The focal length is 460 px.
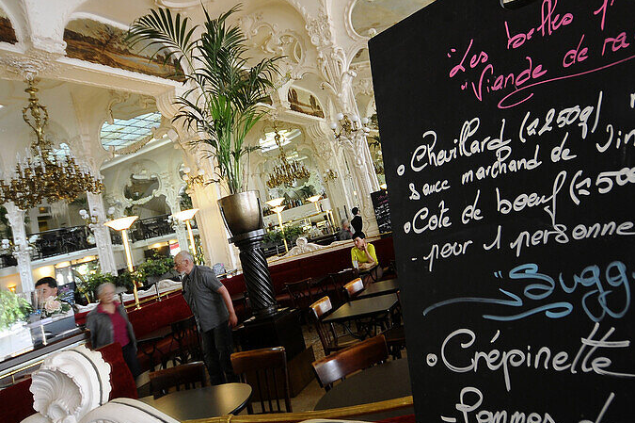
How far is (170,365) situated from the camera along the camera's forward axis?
7.38 metres

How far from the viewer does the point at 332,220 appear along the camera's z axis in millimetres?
22412

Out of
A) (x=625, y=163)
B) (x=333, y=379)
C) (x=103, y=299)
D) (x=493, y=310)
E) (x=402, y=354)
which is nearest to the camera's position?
(x=625, y=163)

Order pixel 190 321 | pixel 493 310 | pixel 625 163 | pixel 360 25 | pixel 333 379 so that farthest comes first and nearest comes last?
pixel 360 25
pixel 190 321
pixel 333 379
pixel 493 310
pixel 625 163

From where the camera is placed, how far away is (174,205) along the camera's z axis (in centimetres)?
2171

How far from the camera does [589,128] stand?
0.57 metres

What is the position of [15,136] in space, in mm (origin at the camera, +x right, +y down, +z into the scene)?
(-9204, -2341, 13817)

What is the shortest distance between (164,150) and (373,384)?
70.1ft

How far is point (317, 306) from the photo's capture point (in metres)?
3.61

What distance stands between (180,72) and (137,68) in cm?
569

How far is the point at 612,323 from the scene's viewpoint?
1.80 feet

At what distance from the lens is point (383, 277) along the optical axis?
684 centimetres

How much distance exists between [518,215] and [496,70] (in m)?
0.21

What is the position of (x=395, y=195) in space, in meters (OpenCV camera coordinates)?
(0.13, -0.03, 0.75)

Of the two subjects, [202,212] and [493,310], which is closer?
[493,310]

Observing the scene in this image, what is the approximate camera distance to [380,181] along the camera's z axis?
15.2 metres

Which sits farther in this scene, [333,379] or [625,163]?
[333,379]

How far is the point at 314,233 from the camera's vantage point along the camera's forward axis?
22.2m

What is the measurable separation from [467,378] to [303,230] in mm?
21413

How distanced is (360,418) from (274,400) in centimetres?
327

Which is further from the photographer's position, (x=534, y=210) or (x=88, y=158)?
(x=88, y=158)

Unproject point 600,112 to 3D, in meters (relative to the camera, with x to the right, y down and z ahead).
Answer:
(0.36, -0.13, 0.56)

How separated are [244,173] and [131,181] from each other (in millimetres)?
19054
